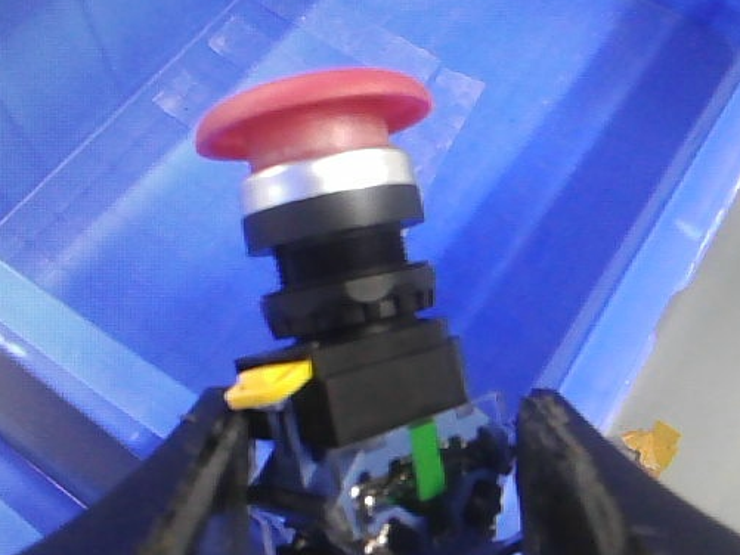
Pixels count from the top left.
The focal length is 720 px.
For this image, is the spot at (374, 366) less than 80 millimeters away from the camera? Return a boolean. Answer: false
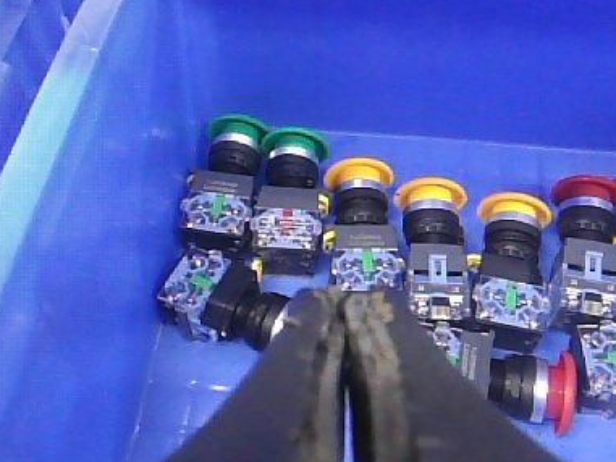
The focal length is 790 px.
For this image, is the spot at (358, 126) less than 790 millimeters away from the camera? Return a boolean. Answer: true
